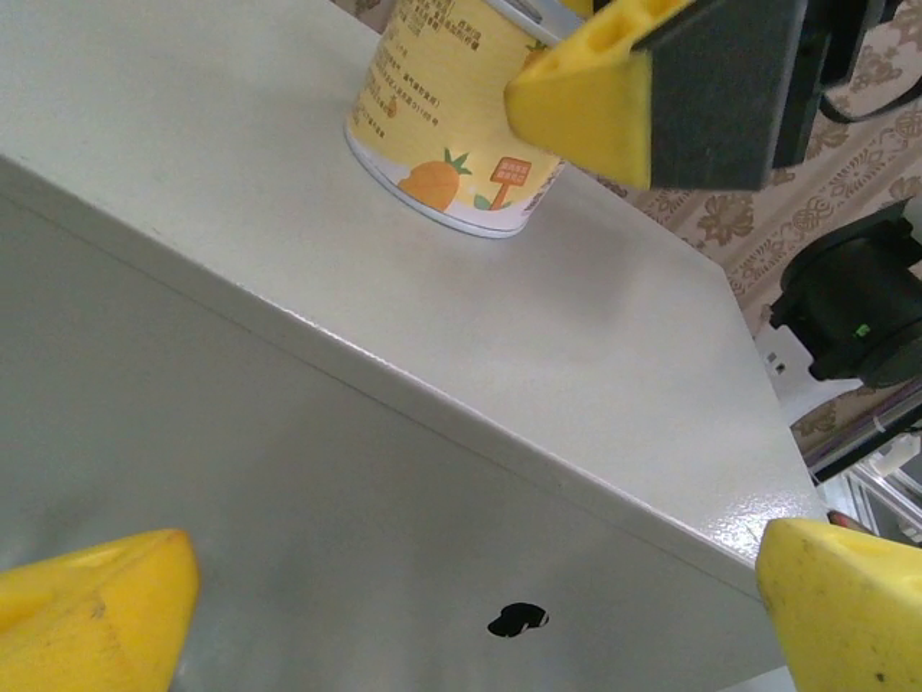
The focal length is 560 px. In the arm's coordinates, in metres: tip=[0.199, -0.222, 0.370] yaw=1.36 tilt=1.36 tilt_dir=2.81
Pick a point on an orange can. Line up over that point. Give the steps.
Orange can: at (427, 129)
Going straight down, the gripper lands at: (456, 571)
Offset right in the picture ≈ -0.027 m
Offset up in the picture ≈ 0.111 m
Picture right, in the arm's axes = (cos(yaw), sin(yaw)) = (cos(1.36), sin(1.36)) = (0.209, 0.978)
Picture up, in the arm's axes = (-sin(yaw), cos(yaw)) = (-0.978, 0.209)
Move = offset right × picture right + offset up × picture up = -0.027 × (0.209, 0.978) + 0.111 × (-0.978, 0.209) = (-0.114, -0.003) m
New position = tip + move = (0.199, -0.222) + (-0.114, -0.003) = (0.085, -0.225) m
Length of the move = √((-0.114)² + (-0.003)²) = 0.114 m
Lined up already (within 0.02 m)? 0.114 ≥ 0.02, so no
